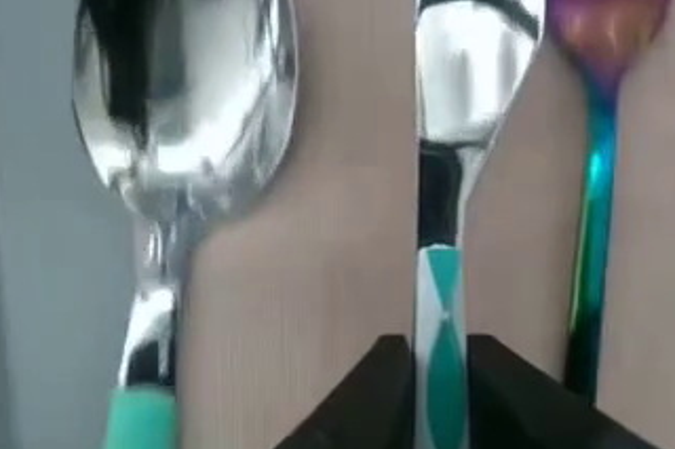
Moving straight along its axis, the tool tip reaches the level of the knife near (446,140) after 0.6 inches.
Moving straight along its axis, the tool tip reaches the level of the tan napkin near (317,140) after 0.9 inches.
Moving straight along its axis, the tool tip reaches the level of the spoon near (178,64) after 0.9 inches.
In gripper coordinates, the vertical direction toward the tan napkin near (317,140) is up.
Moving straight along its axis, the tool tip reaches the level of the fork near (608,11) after 1.0 inches.
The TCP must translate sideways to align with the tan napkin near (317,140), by 0.9 inches to the left.
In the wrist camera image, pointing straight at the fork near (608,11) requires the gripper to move up.
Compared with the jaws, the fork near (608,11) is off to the right.
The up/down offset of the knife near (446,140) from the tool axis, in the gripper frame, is 1.3 inches up.
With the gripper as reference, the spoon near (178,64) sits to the left.
